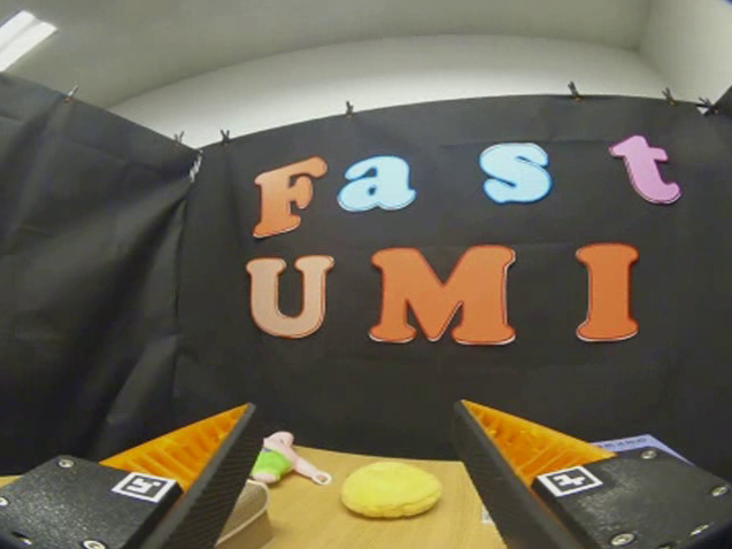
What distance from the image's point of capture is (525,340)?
0.574 metres

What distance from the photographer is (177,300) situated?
854 millimetres

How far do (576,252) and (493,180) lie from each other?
0.642 ft

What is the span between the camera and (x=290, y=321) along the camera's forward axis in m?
0.739

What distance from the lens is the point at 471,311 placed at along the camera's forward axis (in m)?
0.613

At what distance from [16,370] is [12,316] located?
0.117 metres

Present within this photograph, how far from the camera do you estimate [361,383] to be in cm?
66.8

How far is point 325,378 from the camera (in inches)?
27.40

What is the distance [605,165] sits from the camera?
0.548 meters

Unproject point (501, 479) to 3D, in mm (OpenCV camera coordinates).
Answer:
(40, 55, 85)

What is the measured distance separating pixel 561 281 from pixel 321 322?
46.4 cm

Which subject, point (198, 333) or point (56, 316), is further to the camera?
point (198, 333)

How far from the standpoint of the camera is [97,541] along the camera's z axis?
0.137 ft

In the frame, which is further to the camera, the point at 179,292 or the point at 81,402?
the point at 179,292

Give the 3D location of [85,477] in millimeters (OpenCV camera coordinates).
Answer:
(-70, 50, 60)

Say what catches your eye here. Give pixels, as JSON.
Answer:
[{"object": "pale box-like container", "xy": [245, 523]}, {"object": "wooden table", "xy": [323, 540]}, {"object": "flat printed sheet", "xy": [637, 445]}]
